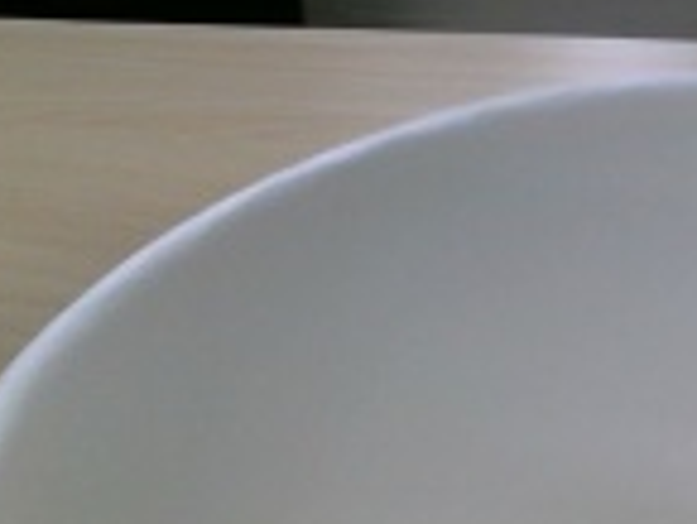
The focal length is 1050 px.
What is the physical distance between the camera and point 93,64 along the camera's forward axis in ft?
1.744

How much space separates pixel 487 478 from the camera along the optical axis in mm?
104

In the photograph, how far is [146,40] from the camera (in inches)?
21.56

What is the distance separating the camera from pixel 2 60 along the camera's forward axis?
56.4 centimetres

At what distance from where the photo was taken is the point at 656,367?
0.103m

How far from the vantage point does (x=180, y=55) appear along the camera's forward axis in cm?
51.7

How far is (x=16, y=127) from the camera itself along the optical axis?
47.4 centimetres

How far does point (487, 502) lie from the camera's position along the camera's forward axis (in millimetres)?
104

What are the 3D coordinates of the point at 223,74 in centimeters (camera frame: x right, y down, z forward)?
(-5.0, -8.0, 48.2)

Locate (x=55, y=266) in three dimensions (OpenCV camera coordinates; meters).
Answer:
(-0.088, 0.003, 0.348)

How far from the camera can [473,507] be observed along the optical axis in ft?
0.340
